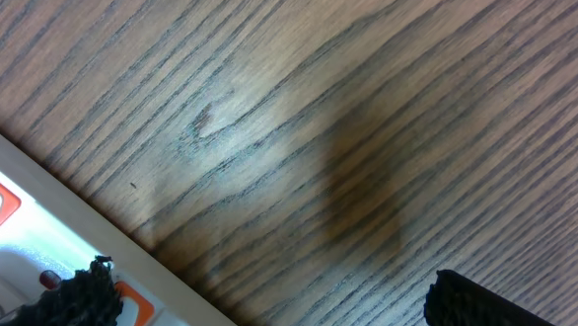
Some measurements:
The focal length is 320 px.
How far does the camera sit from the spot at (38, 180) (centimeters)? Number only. 10.8
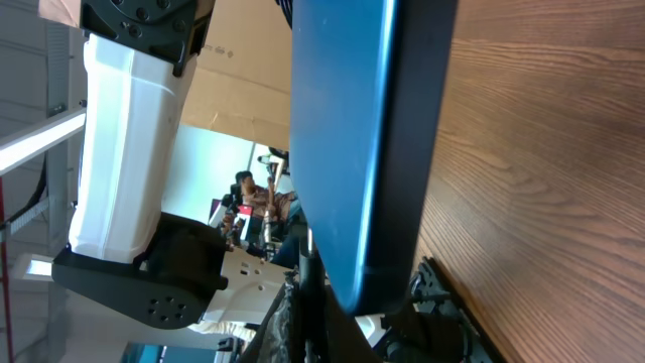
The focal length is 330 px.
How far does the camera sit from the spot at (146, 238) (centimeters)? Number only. 28.0
